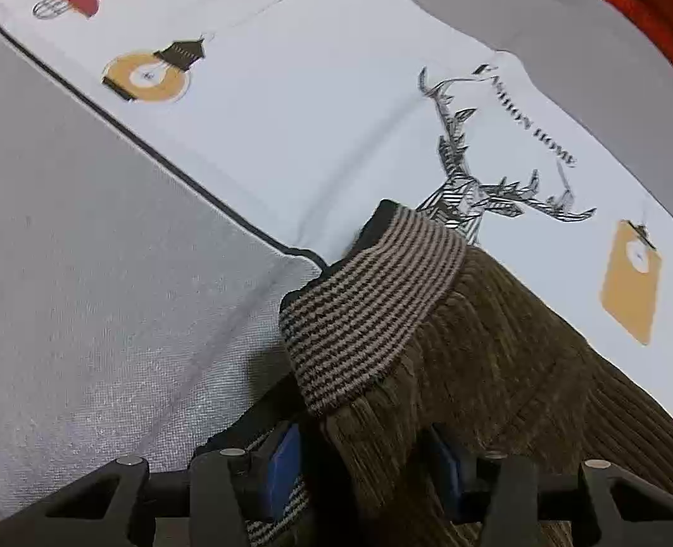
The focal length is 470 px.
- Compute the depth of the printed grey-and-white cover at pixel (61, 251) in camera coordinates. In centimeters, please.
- Maybe 20.7 centimeters.
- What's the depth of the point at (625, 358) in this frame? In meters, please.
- The camera is 0.283 meters from the point at (625, 358).
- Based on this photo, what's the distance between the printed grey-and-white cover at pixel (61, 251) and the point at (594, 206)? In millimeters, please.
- Somewhere around 374 millimeters.
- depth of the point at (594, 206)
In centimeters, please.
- 34.3 centimeters.
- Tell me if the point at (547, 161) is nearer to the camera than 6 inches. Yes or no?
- no
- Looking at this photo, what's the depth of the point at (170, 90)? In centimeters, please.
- Estimated at 26.8 centimeters.
